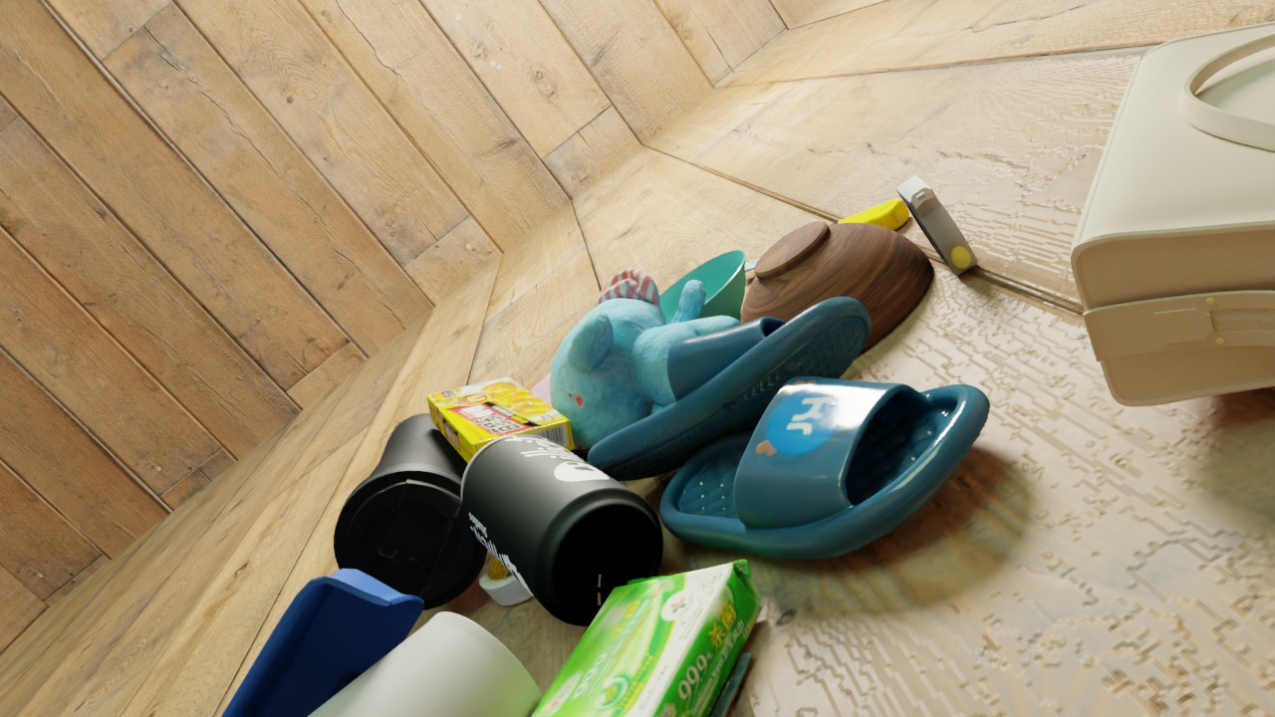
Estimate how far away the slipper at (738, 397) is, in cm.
56.9
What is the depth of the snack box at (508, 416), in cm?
72.0
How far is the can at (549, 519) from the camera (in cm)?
55.4
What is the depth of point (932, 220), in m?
0.588
